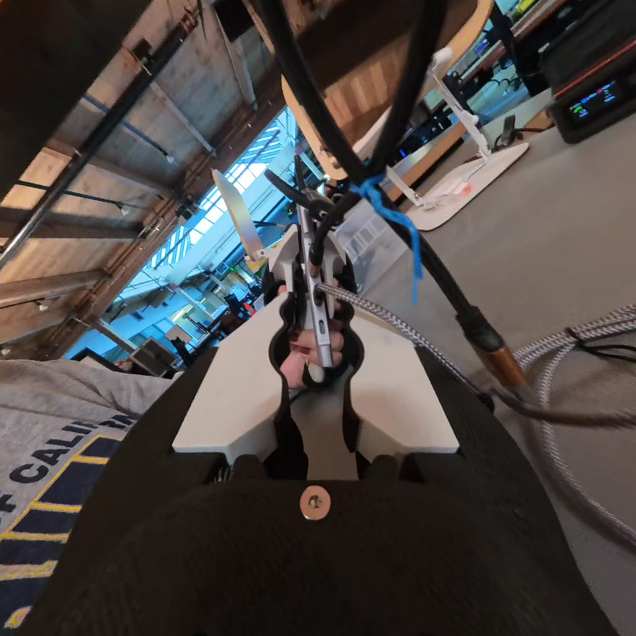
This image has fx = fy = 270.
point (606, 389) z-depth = 0.12 meters.
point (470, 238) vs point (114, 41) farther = Point (114, 41).
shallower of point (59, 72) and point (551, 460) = Point (551, 460).
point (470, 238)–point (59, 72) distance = 2.63 meters.
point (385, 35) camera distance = 2.53 meters.
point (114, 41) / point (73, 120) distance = 1.73 meters.
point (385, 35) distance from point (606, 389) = 3.66 meters.
